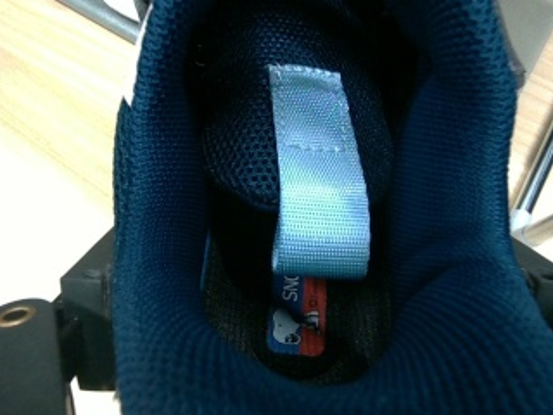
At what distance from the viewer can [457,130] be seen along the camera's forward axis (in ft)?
0.22

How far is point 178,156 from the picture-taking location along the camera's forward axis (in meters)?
0.07

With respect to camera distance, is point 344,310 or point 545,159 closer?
point 344,310

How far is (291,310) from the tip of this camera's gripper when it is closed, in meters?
0.04

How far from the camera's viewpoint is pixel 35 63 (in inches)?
9.63

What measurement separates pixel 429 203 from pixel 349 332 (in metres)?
0.03

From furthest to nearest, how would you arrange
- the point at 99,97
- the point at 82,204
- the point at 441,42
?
the point at 99,97
the point at 82,204
the point at 441,42

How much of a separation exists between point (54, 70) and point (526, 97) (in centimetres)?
31.0

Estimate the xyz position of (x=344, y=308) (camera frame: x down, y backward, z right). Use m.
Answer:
(0.022, -0.083, 0.015)

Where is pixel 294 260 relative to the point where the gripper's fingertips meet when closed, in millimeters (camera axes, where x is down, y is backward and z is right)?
(3, 42, -2)

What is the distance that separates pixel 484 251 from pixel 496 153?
0.02 m

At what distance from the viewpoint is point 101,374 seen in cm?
7.2

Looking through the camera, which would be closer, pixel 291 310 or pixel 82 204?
pixel 291 310

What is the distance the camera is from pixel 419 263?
0.235 ft

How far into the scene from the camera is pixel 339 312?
0.272 feet

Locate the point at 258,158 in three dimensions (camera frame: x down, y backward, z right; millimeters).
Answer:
(-10, -73, -4)

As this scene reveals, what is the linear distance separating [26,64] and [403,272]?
27.8 cm

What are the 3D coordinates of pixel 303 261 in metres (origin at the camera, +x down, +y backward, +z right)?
(0.010, -0.070, 0.005)

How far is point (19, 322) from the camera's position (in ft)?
0.21

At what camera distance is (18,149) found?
0.22 metres

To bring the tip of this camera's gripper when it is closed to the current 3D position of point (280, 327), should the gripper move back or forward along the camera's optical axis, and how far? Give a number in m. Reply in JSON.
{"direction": "back", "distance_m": 0.031}

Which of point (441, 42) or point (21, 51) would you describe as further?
point (21, 51)

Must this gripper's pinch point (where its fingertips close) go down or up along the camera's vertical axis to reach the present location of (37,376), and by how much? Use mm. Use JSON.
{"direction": "down", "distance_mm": 18}

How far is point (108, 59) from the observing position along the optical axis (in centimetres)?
24.7

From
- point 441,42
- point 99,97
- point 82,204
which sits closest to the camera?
point 441,42

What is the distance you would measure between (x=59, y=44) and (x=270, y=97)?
0.24m
